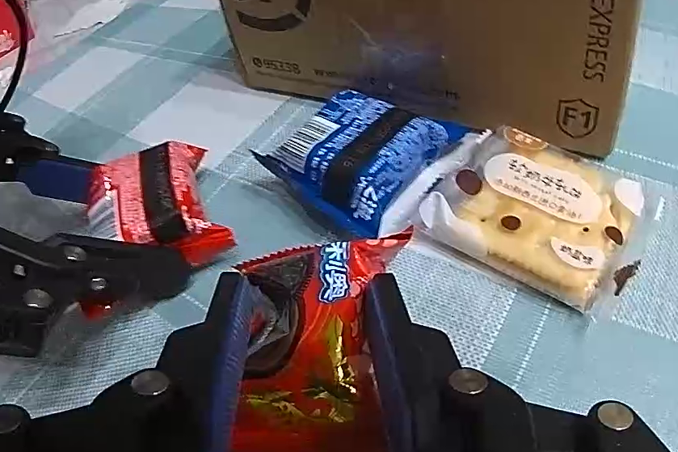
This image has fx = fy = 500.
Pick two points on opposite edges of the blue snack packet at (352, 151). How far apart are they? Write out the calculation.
Physical size ≈ 6.0 cm
Edge pixels: (306, 206), (392, 105)
Apparent size = √((392 − 306)² + (206 − 105)²) = 133 px
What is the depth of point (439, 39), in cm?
21.0
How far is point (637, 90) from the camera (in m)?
0.232
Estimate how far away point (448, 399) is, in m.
0.071
